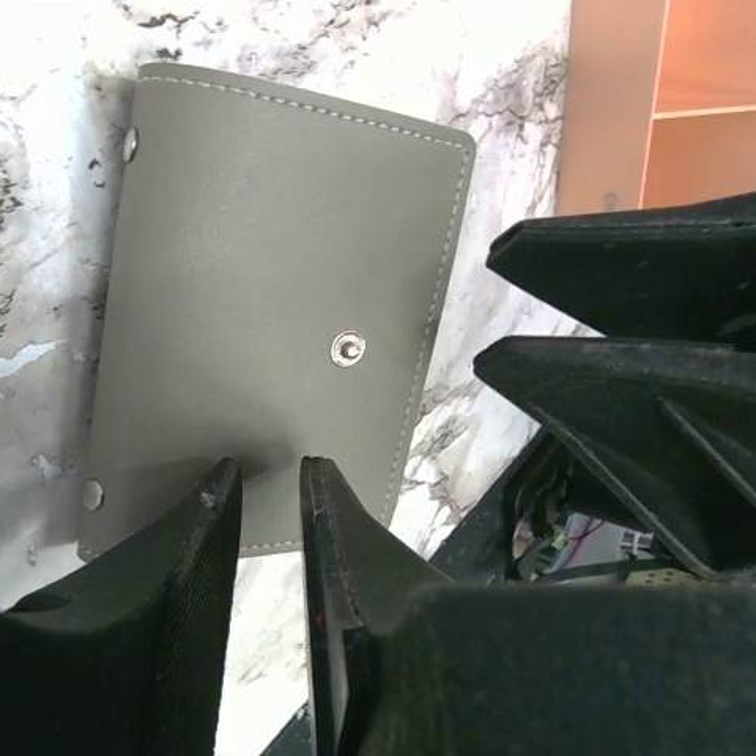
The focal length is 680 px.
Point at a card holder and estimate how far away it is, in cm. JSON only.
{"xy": [260, 268], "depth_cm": 14.0}
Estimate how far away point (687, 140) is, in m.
0.35
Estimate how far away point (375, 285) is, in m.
0.15
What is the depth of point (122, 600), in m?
0.07
